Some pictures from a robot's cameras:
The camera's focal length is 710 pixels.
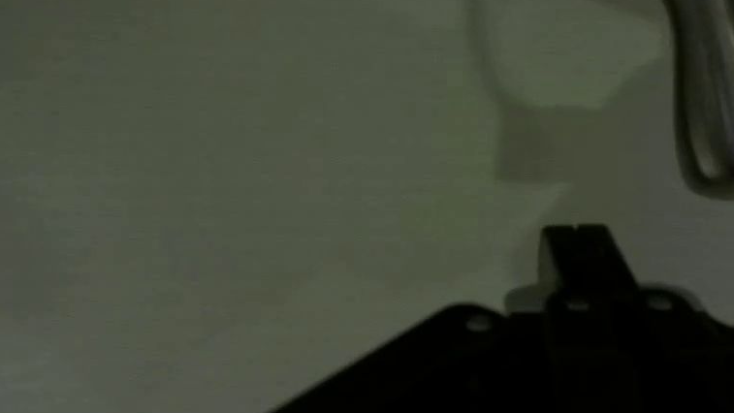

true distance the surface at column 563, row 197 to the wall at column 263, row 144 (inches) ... 5.6
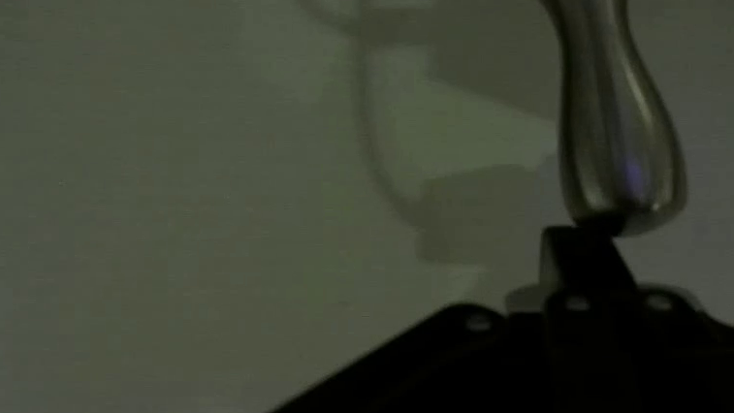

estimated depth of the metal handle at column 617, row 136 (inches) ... 5.9
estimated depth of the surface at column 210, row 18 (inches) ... 12.3
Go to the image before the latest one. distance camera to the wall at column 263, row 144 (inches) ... 13.6
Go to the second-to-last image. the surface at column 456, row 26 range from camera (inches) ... 12.6
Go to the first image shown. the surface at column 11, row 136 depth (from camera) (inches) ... 14.9
